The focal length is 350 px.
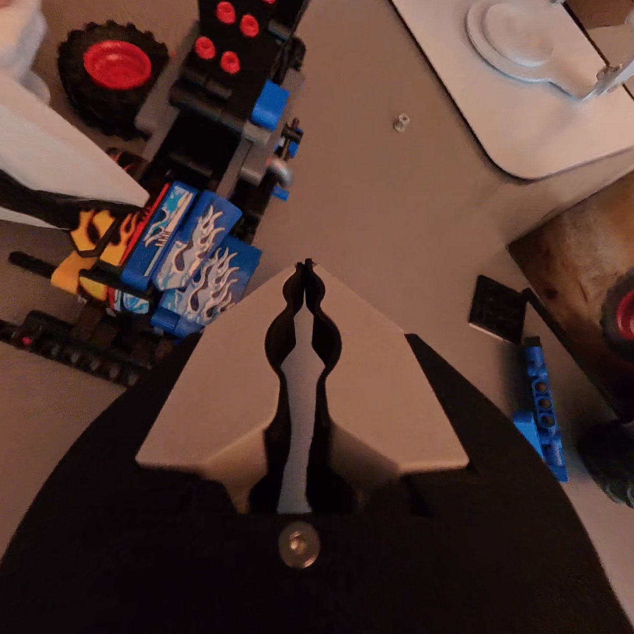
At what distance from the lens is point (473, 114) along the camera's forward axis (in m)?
0.245

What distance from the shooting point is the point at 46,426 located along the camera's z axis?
0.141 meters

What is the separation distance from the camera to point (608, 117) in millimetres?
280

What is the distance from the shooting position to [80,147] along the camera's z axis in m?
0.090

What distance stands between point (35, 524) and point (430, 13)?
1.193 feet

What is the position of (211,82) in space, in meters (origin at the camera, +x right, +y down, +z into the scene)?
(-0.036, -0.079, 0.112)

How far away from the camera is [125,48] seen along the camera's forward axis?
0.174m

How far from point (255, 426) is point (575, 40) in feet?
1.356

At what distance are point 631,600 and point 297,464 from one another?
17.7 centimetres

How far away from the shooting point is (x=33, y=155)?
86mm

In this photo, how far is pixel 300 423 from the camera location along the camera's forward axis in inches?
6.57

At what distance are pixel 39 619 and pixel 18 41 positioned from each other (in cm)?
12.9

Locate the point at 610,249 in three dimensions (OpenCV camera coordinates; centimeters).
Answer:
(14.2, -3.3, 17.5)

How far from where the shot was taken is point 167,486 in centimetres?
6.0

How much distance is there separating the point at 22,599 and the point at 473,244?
235 millimetres

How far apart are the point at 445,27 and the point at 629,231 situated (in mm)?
213

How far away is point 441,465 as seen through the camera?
0.066m

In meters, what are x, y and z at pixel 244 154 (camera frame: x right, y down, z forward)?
(-0.027, -0.060, 0.126)
